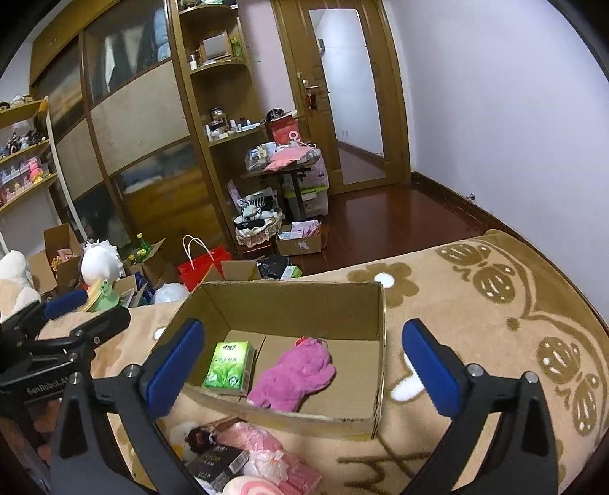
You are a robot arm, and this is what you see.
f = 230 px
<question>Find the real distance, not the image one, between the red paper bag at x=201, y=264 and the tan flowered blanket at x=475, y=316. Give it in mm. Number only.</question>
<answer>912</answer>
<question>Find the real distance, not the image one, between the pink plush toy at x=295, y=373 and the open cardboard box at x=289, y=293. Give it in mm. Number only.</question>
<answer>94</answer>
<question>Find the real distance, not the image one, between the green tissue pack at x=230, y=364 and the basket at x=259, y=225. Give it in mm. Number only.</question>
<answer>1023</answer>
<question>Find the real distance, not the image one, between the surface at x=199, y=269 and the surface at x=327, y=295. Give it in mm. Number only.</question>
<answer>733</answer>
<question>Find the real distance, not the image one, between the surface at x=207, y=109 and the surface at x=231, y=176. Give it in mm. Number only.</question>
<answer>470</answer>
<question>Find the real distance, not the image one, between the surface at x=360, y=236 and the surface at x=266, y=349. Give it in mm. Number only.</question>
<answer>1164</answer>
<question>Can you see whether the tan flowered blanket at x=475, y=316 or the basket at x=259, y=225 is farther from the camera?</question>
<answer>basket</answer>
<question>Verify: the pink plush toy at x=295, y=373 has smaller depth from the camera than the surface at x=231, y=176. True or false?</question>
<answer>True.</answer>
